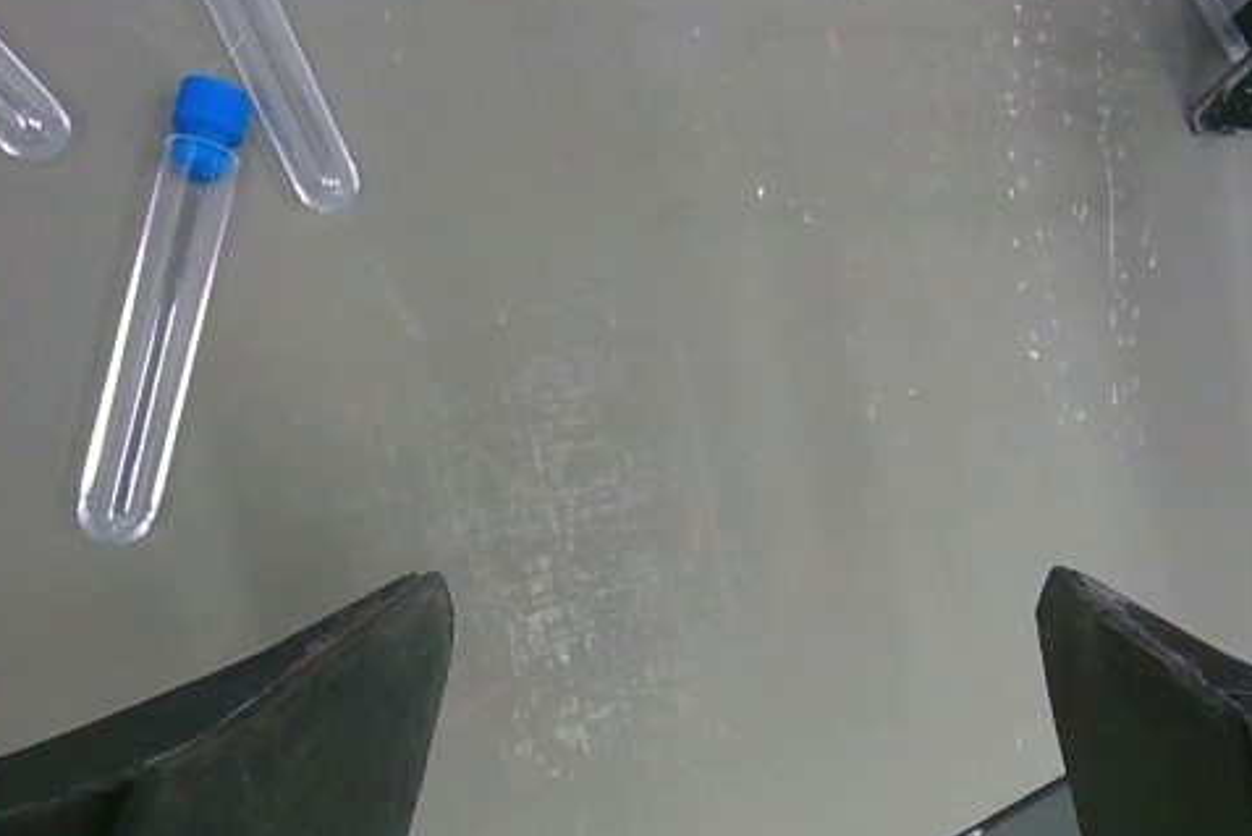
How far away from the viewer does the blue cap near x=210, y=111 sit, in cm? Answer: 19.2 centimeters.
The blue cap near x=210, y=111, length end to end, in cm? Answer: 2.0 centimeters.
